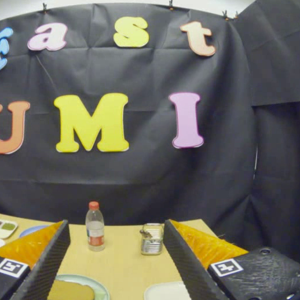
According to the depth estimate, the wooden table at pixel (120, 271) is 45.5 centimetres from the camera.
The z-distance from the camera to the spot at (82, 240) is 62.0 centimetres.
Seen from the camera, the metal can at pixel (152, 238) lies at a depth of 56.9 centimetres.
